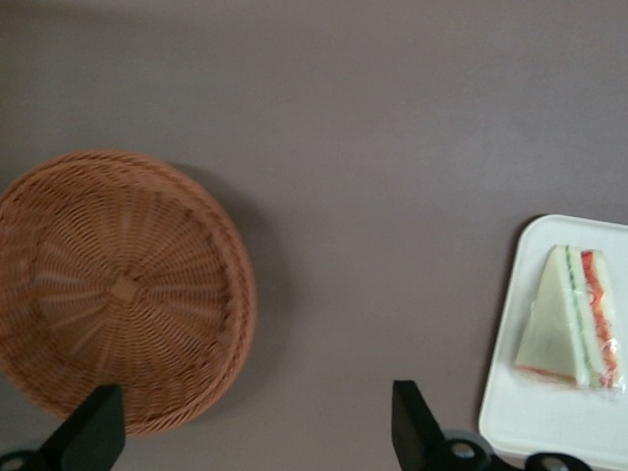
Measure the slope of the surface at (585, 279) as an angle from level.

roughly 7°

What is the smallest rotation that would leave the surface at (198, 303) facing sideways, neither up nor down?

roughly 89°

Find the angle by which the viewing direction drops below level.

roughly 81°

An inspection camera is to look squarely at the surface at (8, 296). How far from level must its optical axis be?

roughly 28°

